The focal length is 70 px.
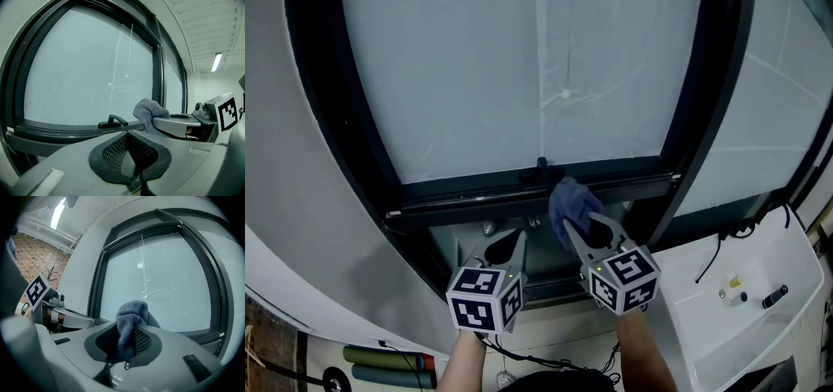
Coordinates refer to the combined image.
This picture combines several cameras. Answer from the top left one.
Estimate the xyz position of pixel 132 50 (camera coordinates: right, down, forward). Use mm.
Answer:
(77, -350, 439)

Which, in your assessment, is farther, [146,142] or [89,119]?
[89,119]

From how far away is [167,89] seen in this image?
0.772 m

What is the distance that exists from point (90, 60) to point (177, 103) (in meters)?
1.428

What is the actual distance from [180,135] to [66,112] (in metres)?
0.368

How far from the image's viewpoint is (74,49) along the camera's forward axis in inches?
9.30

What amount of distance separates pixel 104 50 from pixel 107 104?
0.291m

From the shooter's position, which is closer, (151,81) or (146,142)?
(146,142)

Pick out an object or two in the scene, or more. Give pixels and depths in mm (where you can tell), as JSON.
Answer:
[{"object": "bottom rail", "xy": [60, 129]}, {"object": "cloth", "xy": [150, 112], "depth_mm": 157}]

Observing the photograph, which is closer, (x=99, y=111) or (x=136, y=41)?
(x=99, y=111)

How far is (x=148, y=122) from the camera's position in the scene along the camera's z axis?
0.497 feet

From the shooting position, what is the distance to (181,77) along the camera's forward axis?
1494 mm

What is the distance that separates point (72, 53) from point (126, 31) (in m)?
0.439

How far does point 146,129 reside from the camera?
0.150 meters

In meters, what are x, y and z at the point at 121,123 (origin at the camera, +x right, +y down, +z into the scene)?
(-0.005, 0.086, 0.228)

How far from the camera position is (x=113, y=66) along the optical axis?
0.357m

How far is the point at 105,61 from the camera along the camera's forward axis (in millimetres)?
328

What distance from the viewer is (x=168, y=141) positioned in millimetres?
65
